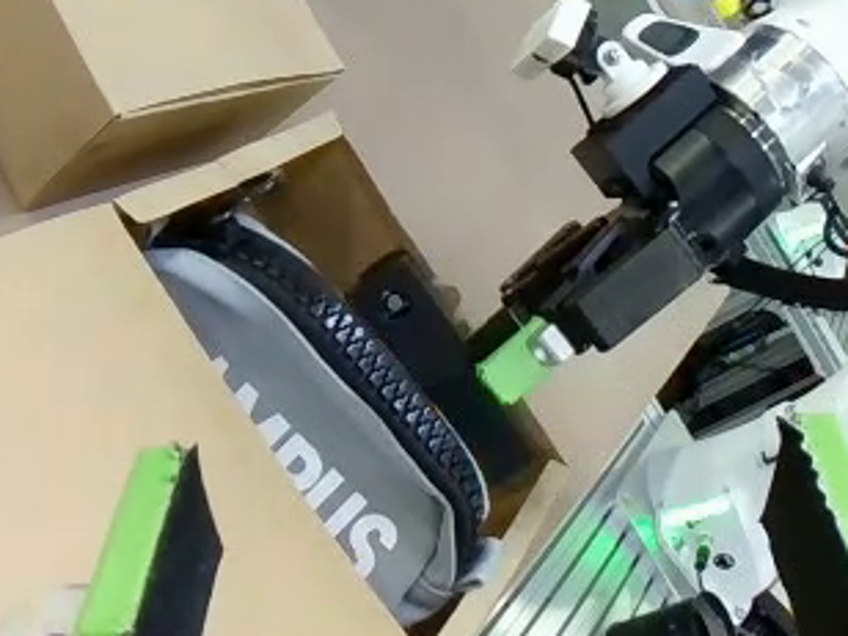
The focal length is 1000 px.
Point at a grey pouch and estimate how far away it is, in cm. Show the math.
Position in the image: (367, 447)
Opposite edges: (210, 222), (465, 587)
Apparent span = sqrt((465 - 210)**2 + (587 - 222)**2) = 445 px
Real span ~ 19.7 cm
Depth = focal length * real span / apparent span = 1000 * 19.7 / 445 = 44.3 cm
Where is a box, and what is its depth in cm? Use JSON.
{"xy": [128, 31], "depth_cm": 43.3}
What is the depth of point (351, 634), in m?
0.35
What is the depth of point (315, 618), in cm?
34.3
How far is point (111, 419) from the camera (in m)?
0.32
